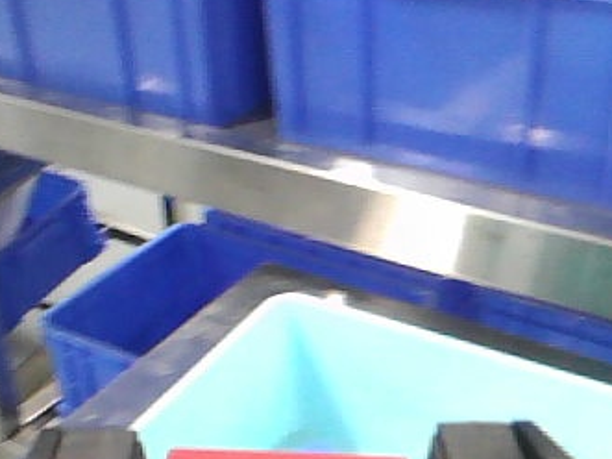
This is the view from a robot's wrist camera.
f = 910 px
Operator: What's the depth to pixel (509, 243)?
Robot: 0.653 m
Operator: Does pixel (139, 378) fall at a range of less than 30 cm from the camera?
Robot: No
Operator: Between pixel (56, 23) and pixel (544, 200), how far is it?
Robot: 0.471 m
